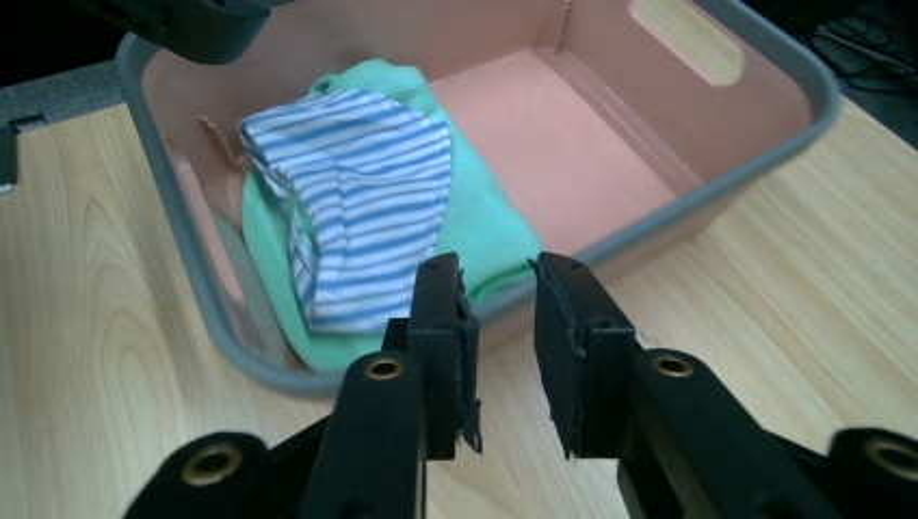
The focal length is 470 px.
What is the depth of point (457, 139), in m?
0.263
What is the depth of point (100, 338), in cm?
22.4
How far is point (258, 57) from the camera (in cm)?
24.1
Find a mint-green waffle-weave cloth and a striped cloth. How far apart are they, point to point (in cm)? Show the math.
Mint-green waffle-weave cloth: pixel (486, 232), depth ≈ 22.9 cm
Striped cloth: pixel (349, 152), depth ≈ 25.1 cm
Offset across the image ≈ 8.4 cm
Depth offset = 25.1 - 22.9 = 2.2 cm
Straight-line distance = sqrt(offset across the image^2 + depth offset^2) = sqrt(8.4^2 + 2.2^2) = 8.7 cm
